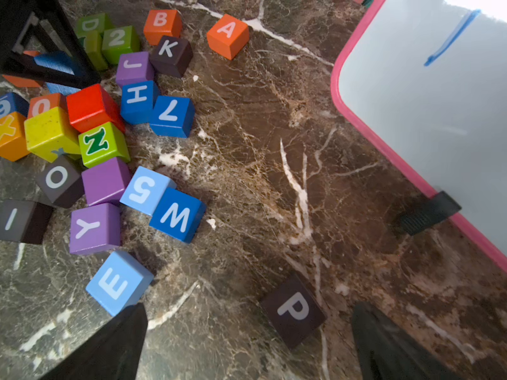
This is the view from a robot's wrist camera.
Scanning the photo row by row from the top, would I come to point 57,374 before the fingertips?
no

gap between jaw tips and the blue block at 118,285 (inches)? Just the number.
3.8

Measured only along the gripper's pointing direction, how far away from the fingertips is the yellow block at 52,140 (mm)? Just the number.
102

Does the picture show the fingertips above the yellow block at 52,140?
no

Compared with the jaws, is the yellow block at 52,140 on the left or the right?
left

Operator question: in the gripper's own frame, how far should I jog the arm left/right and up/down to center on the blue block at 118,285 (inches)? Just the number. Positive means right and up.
[-3.4, -1.0]

